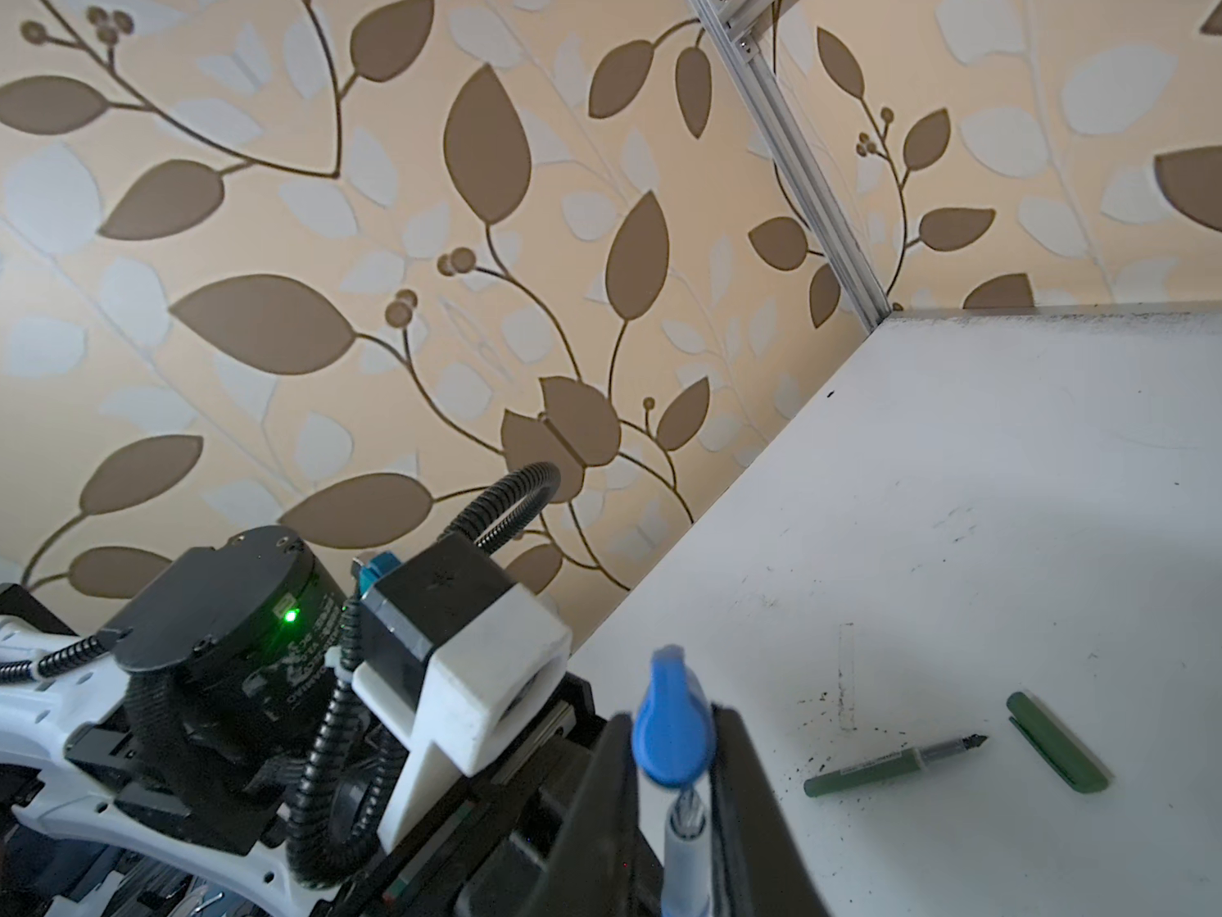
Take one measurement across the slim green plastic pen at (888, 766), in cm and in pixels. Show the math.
Actual span: about 12.1 cm
Edge pixels: (805, 793), (986, 736)
Apparent span = sqrt((986 - 805)^2 + (793 - 736)^2) = 190 px
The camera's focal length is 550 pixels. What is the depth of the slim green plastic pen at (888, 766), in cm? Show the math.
Distance = focal length * actual span / apparent span = 550 * 12.1 / 190 = 35.0 cm
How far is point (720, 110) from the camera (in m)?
0.725
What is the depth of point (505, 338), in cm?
66.3
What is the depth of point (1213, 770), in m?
0.268
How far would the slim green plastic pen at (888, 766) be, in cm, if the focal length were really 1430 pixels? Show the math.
Distance = focal length * actual span / apparent span = 1430 * 12.1 / 190 = 91.1 cm
